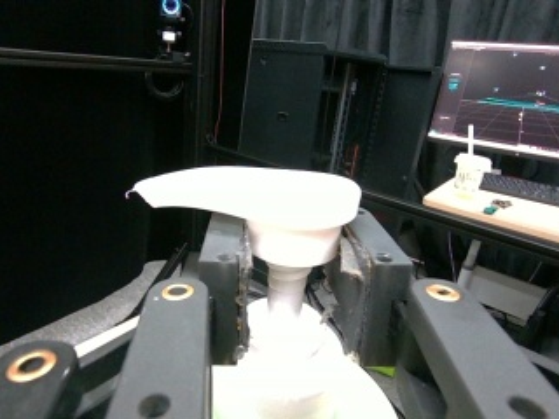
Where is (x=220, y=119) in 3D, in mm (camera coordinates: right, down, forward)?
(-228, -349, 1463)

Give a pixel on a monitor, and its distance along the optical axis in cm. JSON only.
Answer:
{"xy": [538, 96], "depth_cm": 128.0}

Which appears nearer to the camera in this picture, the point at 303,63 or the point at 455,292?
the point at 455,292

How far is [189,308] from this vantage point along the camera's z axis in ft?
0.217

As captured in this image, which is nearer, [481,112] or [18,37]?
[18,37]

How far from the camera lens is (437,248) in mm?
1942

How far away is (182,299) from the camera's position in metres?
0.068

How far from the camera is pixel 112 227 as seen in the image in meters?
1.426

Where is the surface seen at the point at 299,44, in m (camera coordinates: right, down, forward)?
(0.074, -0.626, 1.443)

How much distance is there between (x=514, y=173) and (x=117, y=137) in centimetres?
146.7

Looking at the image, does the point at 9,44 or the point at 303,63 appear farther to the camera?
the point at 303,63

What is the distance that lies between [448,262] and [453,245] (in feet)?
0.348

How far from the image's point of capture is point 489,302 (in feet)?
5.091

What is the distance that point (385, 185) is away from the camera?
1690mm

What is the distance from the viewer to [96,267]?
1.428 meters

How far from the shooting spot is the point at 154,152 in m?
1.470

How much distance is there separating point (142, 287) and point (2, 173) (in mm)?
776

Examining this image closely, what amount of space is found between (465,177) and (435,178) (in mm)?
756
